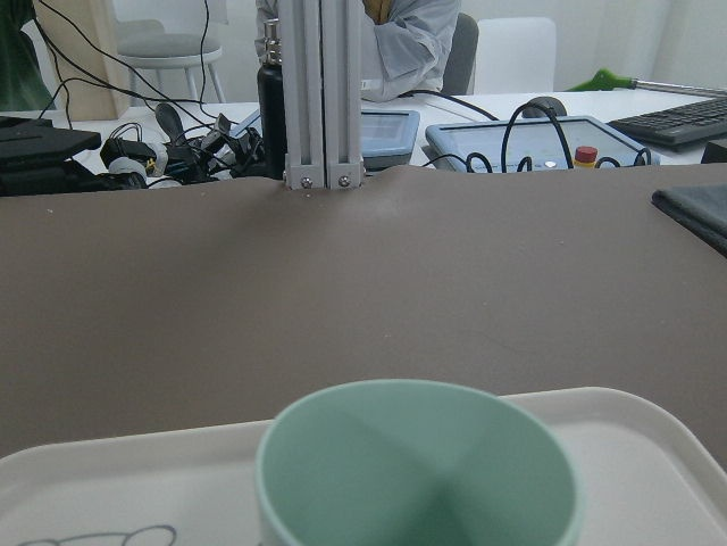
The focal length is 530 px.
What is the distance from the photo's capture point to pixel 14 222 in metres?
0.419

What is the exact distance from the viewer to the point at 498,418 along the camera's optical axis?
15.5 centimetres

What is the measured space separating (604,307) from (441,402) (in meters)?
0.205

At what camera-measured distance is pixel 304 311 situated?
0.322 metres

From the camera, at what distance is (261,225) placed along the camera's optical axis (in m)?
0.413

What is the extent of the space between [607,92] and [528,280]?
102.0cm

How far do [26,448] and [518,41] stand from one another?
7.153 feet

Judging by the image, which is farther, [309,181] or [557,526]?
[309,181]

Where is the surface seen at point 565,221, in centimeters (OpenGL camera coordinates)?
(16.2, 4.4, -42.5)

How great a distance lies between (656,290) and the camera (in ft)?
1.120

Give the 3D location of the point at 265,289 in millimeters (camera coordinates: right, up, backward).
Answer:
(-64, -9, -340)

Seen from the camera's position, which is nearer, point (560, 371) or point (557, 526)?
point (557, 526)

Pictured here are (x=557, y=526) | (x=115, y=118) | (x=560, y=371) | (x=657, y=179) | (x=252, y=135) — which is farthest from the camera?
(x=115, y=118)

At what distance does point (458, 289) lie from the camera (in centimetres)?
34.1

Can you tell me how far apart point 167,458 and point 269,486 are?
11.0 centimetres

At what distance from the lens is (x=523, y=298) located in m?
0.333

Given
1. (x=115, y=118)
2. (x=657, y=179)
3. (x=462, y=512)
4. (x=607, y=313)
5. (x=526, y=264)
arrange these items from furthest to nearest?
(x=115, y=118) > (x=657, y=179) > (x=526, y=264) > (x=607, y=313) > (x=462, y=512)

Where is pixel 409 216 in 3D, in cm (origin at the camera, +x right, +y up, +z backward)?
(3.7, 4.8, -42.8)

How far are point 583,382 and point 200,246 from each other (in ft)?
0.886

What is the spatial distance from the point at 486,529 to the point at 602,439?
0.108 meters

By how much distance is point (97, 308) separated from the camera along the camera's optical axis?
1.055 feet

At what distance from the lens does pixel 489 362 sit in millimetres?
283

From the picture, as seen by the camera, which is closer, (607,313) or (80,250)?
(607,313)
